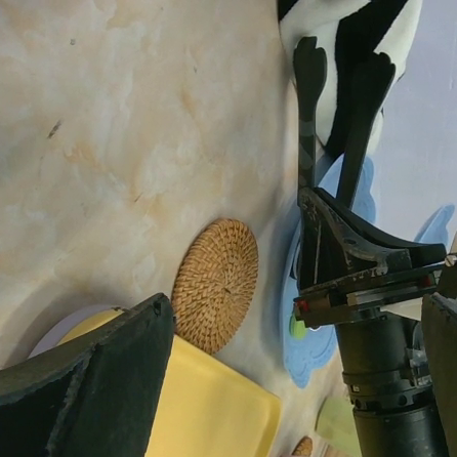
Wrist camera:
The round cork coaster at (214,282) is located 156 mm from the end effector's fingertips.
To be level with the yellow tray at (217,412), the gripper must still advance 39 mm.
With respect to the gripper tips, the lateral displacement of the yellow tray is 60 mm left.
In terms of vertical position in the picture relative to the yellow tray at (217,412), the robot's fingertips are further up.
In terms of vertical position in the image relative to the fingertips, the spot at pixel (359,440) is further down.
